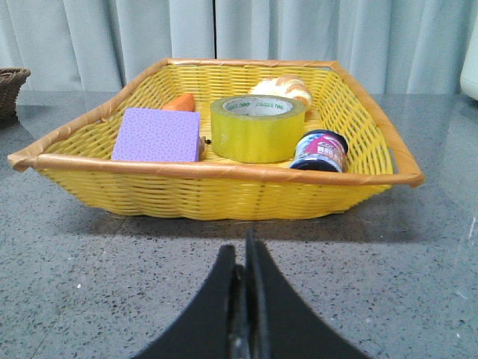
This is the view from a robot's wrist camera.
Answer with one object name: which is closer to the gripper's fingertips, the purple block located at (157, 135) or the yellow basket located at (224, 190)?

The yellow basket

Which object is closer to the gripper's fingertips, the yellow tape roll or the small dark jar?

The small dark jar

